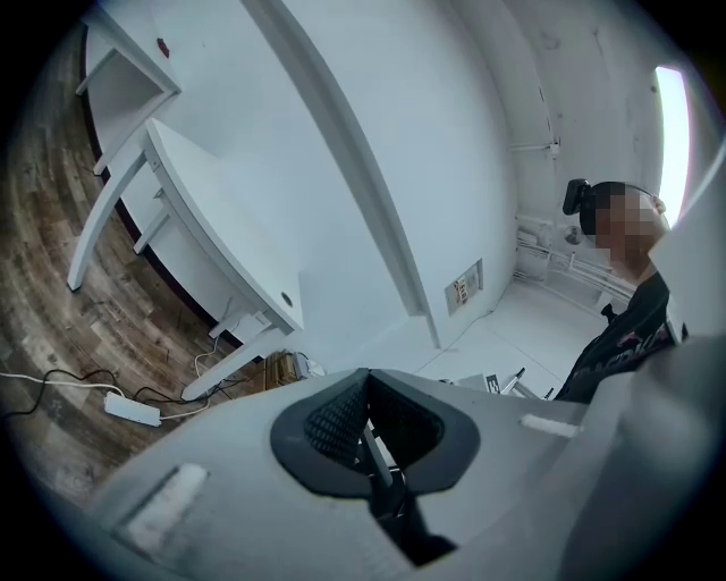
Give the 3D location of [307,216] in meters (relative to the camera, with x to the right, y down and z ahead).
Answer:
(-0.327, -0.405, 0.923)

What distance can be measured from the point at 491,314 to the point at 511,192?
1478mm

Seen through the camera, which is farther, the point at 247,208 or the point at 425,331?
the point at 425,331

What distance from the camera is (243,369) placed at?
100.8 cm

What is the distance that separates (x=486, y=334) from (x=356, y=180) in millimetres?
2114

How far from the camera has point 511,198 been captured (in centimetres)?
136.8

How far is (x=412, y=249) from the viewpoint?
112.2 cm

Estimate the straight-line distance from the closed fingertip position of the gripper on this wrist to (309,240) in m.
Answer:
0.994

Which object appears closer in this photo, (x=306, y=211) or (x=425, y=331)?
(x=306, y=211)

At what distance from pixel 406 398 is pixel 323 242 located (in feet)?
3.412

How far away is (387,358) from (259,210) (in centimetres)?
168.0

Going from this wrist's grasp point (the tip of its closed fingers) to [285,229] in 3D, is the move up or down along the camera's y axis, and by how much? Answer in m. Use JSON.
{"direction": "up", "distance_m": 0.377}

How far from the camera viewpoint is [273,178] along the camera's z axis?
2.528 ft

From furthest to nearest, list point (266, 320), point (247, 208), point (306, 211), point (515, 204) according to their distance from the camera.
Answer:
point (515, 204) → point (266, 320) → point (306, 211) → point (247, 208)

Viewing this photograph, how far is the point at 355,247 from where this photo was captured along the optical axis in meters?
1.117

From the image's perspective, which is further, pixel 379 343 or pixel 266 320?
pixel 379 343

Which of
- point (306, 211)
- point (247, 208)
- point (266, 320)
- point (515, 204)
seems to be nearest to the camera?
point (247, 208)

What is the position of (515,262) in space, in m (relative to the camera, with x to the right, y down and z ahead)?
(2.047, -0.324, 1.889)

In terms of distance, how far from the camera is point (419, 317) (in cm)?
159.8

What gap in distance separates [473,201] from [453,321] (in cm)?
120.4

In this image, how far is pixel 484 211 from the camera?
127.9 centimetres

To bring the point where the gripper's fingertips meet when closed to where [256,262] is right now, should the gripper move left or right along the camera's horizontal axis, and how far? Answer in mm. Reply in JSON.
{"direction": "left", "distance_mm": 362}

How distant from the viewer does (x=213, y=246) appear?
1.161 feet

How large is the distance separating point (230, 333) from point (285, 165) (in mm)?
1128

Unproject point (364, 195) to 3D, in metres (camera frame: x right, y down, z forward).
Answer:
(-0.001, -0.564, 0.996)

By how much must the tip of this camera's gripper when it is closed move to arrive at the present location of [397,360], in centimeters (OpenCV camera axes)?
(35.4, 76.3, 168.7)

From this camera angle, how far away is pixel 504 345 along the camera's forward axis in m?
1.588
